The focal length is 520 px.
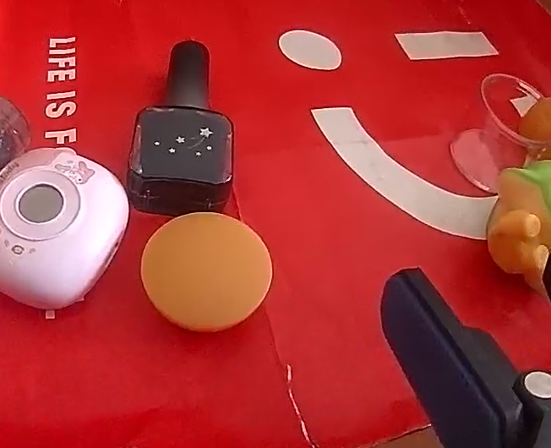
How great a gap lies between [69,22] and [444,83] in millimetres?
194

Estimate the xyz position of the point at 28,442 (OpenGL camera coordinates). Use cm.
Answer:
(-6.2, -6.2, -12.1)

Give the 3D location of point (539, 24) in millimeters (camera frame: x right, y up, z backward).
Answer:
(165, 109, -271)

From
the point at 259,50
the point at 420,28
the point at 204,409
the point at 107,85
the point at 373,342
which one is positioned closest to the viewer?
the point at 204,409

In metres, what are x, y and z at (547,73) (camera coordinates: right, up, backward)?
(0.161, 0.078, -0.265)

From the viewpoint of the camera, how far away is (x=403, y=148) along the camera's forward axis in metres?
0.22

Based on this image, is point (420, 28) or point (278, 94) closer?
point (278, 94)

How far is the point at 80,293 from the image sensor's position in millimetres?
145

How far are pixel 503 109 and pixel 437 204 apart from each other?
0.284ft

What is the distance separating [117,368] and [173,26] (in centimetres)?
16.6

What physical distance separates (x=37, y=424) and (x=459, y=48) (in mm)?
272

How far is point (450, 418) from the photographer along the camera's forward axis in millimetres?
87

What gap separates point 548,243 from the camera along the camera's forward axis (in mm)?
166

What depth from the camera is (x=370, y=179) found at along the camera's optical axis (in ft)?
0.67

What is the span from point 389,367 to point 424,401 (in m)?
0.07

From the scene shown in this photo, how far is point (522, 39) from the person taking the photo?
0.916 ft

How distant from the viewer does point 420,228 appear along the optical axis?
0.19 meters

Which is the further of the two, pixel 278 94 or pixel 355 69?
pixel 355 69

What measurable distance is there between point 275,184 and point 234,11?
11.3cm

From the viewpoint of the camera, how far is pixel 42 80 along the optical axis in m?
0.20

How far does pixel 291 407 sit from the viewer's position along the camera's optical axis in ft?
0.48

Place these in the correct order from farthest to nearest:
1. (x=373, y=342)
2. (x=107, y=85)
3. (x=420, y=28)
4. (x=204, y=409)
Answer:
(x=420, y=28) > (x=107, y=85) > (x=373, y=342) > (x=204, y=409)
